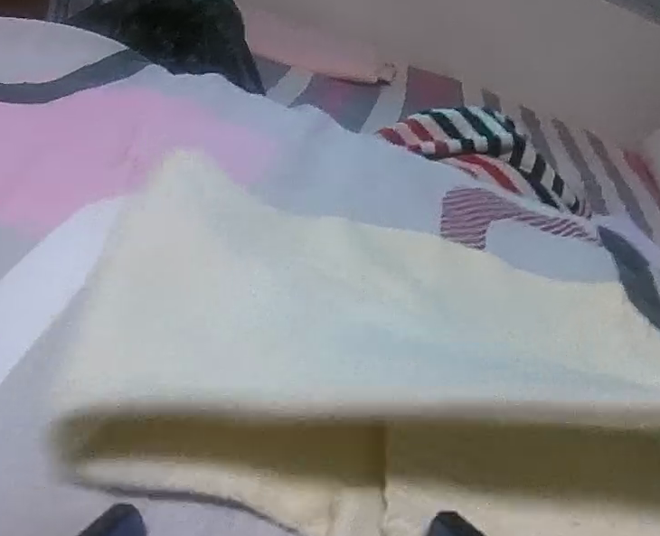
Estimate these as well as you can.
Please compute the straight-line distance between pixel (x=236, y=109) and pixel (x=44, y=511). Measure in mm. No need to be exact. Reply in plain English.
My estimate is 269 mm.
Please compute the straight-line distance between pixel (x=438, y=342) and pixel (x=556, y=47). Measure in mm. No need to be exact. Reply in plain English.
My estimate is 1713 mm.
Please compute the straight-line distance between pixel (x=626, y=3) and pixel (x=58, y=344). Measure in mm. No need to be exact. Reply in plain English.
My estimate is 1868 mm.
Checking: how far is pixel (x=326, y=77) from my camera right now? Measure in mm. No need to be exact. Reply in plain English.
Pixel (x=326, y=77) sits about 1438 mm away.
